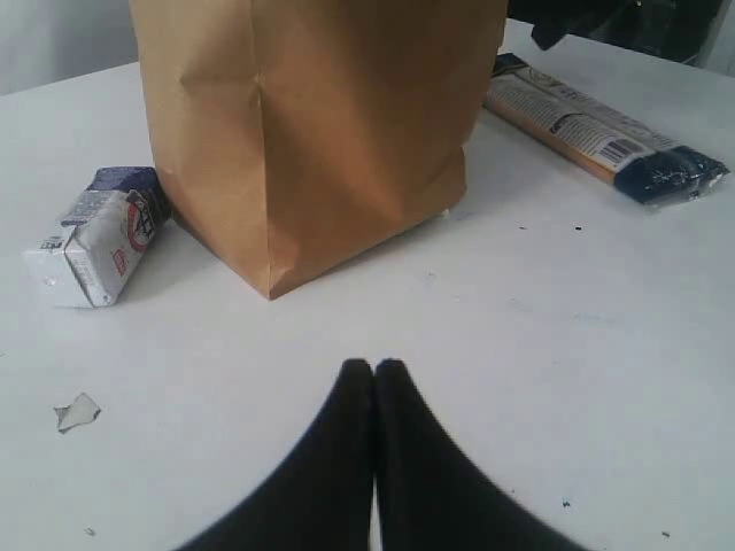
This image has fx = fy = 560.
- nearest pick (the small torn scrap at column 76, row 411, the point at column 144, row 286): the small torn scrap at column 76, row 411
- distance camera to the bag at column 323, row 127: 317 mm
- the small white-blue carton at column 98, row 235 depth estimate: 345 mm
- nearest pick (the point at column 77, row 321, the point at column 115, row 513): the point at column 115, row 513
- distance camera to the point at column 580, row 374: 320 mm
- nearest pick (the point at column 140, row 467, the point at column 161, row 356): the point at column 140, row 467
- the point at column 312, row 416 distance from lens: 298 mm
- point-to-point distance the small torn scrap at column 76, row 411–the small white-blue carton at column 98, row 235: 104 mm
